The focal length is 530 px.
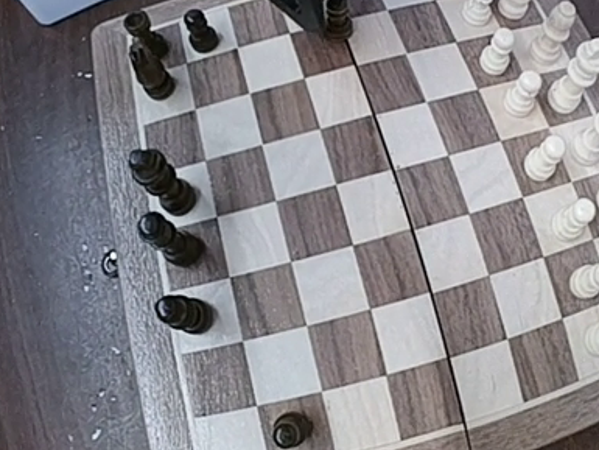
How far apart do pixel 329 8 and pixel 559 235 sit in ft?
0.523

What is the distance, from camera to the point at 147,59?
0.796 ft

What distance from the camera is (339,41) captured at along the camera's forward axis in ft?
0.896

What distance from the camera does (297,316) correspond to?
0.238 m

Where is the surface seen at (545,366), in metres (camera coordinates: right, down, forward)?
(0.114, 0.065, 0.222)

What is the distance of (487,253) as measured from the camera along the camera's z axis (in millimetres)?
238

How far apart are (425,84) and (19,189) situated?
0.246 m

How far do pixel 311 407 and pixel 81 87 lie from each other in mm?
237

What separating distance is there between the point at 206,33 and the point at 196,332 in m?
0.157

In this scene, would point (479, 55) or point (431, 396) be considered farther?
point (479, 55)

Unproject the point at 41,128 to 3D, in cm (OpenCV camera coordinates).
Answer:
(-16.4, -6.1, 30.5)

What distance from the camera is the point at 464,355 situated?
227 millimetres

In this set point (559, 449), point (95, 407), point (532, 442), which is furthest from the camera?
point (95, 407)

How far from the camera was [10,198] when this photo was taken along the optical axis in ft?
0.964

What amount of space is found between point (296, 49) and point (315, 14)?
3.6 centimetres

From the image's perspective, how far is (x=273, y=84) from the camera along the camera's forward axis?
0.270 metres

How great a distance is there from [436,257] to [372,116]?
77 millimetres

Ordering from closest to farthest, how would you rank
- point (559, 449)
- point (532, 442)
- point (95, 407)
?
point (532, 442) → point (559, 449) → point (95, 407)

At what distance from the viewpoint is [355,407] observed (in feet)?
0.738

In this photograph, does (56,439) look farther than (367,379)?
Yes

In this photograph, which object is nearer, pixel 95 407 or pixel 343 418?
pixel 343 418

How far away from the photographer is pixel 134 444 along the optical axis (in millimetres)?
251

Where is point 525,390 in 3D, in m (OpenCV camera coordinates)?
(0.104, 0.075, 0.220)
